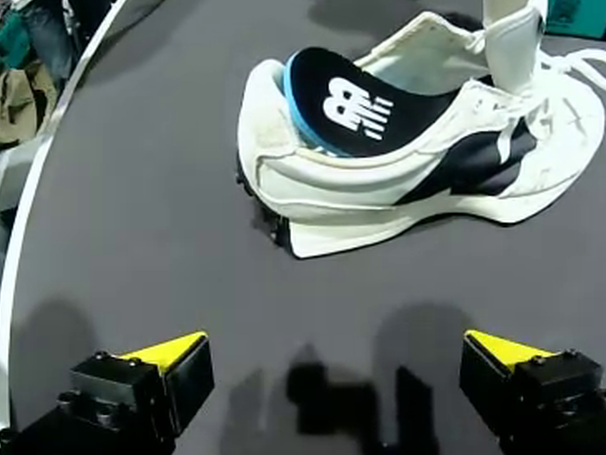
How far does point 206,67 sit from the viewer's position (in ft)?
1.159

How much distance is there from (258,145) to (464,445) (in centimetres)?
21.6

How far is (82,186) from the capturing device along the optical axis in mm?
313

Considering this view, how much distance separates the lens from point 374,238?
23.6cm

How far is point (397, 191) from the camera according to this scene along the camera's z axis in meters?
0.182

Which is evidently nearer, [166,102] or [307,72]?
[307,72]

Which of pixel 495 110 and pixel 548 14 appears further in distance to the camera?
pixel 548 14

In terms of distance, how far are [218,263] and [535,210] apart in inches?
9.34

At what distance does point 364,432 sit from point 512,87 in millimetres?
219

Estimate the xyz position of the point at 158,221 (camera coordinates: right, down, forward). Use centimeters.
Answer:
(-12.1, -0.4, 27.7)

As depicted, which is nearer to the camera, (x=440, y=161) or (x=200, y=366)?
(x=200, y=366)

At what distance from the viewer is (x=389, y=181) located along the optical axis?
0.173 meters

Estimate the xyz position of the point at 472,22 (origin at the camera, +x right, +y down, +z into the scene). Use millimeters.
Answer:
(197, -244, 332)

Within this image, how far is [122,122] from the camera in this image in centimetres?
34.1

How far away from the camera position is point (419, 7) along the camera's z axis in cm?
35.4

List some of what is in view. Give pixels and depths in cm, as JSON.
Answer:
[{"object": "dark insole", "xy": [336, 107], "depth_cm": 16.6}]

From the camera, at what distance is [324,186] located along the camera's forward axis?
179mm

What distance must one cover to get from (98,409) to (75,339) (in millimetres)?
243
